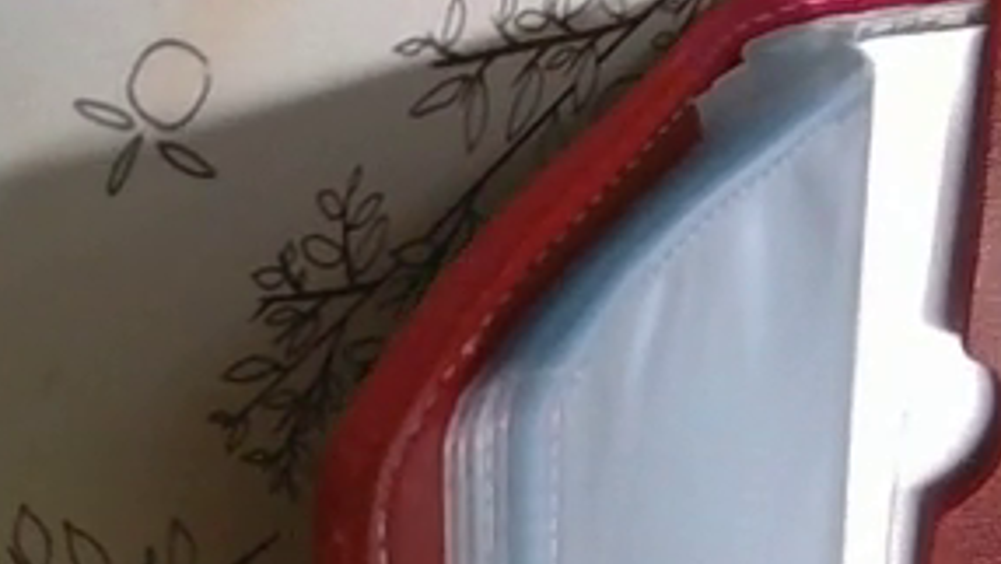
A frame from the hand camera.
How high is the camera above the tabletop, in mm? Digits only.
69
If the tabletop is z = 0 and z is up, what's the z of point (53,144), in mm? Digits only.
0
